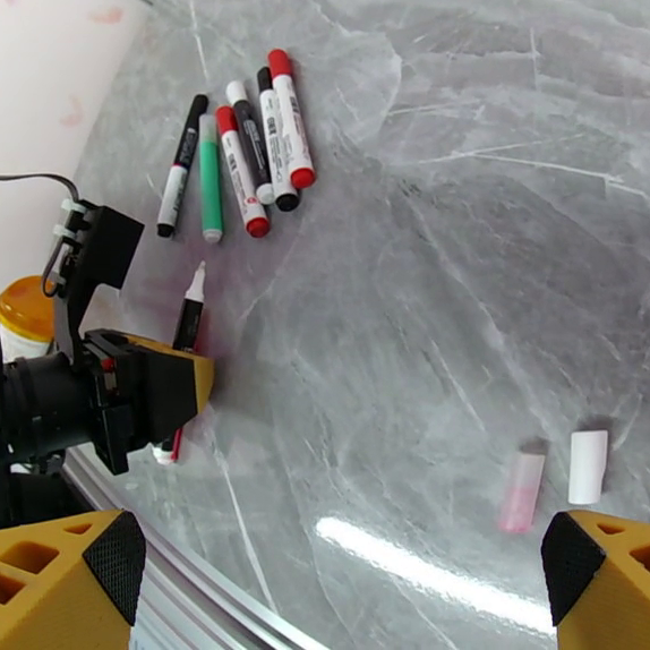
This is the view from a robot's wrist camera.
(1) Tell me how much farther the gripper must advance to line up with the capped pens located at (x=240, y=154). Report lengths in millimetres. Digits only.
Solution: 305
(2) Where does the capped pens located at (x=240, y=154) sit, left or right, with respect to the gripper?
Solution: left
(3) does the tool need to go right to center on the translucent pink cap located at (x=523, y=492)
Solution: Yes
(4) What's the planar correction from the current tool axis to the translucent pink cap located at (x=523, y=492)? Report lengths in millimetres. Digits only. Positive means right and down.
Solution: 78, 73
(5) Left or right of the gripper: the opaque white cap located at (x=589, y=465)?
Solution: right
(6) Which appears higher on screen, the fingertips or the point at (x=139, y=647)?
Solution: The fingertips
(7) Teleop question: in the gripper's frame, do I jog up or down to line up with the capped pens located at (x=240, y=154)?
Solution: up
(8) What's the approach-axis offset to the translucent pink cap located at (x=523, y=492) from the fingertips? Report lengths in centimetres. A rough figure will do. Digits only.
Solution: 7
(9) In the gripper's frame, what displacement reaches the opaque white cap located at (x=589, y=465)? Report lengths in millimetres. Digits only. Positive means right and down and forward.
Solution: 101, 52, 65
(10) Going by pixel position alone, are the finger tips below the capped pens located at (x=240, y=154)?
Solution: Yes
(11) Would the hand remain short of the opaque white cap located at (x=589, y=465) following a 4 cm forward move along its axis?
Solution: Yes
